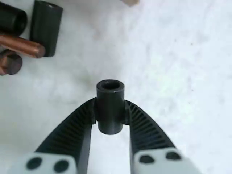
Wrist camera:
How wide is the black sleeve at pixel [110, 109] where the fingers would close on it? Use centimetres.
2.2

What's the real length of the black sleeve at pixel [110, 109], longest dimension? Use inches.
1.6

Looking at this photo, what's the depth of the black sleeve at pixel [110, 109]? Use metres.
0.113

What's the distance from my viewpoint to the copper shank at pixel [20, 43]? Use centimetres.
10.8

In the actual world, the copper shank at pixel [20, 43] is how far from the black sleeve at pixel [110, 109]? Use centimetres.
7.4

